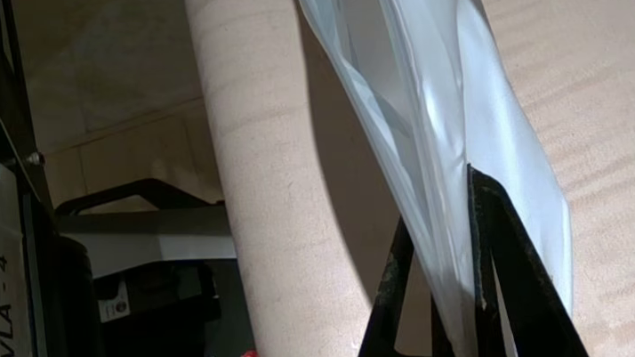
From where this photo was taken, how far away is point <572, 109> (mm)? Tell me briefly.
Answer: Point <572, 109> is at a depth of 234 millimetres.
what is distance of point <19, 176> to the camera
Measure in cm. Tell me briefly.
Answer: From the viewpoint of this photo, point <19, 176> is 40.3 centimetres away.
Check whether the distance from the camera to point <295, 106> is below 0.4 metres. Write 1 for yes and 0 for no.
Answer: 1
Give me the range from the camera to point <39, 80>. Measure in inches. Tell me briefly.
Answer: From the lens, point <39, 80> is about 49.3 inches away.
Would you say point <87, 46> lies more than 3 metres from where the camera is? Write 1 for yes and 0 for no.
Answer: 0
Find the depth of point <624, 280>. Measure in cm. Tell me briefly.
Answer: From the viewpoint of this photo, point <624, 280> is 20.3 centimetres away.
